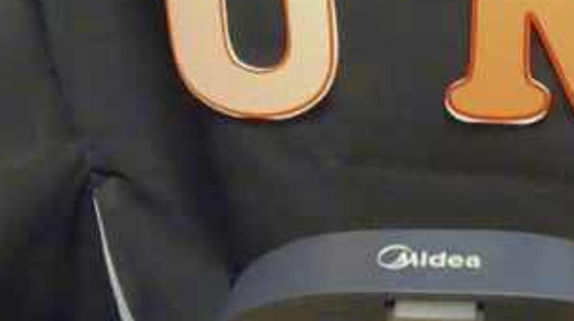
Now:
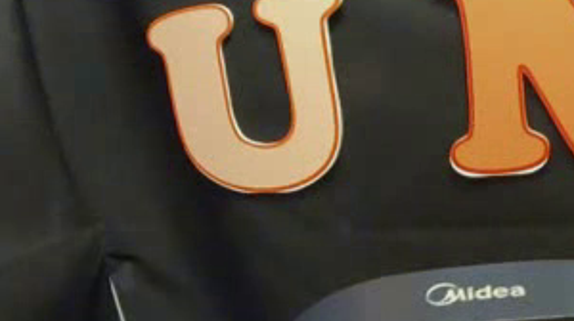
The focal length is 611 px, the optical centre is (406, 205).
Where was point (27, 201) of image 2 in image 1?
[15, 118]
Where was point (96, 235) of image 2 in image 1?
[82, 150]
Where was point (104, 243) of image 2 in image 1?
[89, 158]
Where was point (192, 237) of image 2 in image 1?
[178, 156]
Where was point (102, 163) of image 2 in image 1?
[94, 82]
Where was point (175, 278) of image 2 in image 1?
[158, 196]
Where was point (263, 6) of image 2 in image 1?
out of view
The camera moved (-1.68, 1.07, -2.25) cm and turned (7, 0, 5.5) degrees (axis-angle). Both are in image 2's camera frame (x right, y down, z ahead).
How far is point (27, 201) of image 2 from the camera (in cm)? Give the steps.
Same point in image 1: (15, 118)
Lens distortion: too large to triangulate
Depth by eye ~ 83.7 cm
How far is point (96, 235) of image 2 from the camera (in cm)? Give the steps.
Same point in image 1: (82, 150)
Lens distortion: too large to triangulate
Depth by eye ~ 98.8 cm
